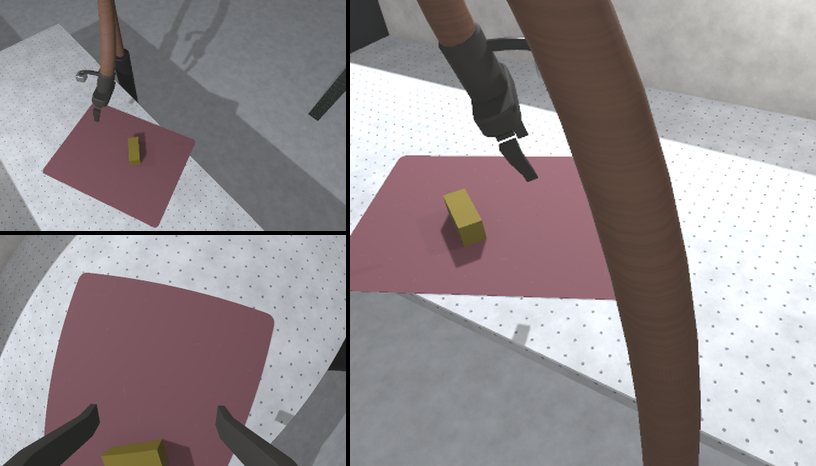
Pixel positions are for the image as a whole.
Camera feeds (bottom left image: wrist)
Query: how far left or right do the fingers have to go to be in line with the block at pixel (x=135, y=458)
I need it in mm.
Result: Left: 43 mm
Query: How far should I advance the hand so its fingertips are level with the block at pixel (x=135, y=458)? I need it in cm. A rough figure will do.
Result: 10 cm
